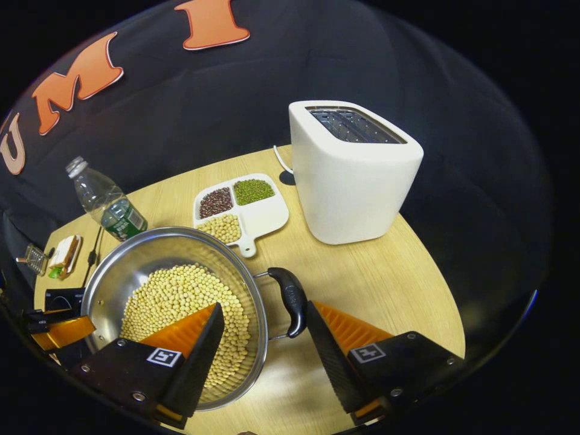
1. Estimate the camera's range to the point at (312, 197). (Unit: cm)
22.6
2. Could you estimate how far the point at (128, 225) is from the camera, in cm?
19.0
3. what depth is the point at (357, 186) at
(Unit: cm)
17.7
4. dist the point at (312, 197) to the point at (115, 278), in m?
0.302
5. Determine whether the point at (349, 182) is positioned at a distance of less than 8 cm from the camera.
No.
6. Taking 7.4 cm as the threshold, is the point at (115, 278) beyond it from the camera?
Yes.
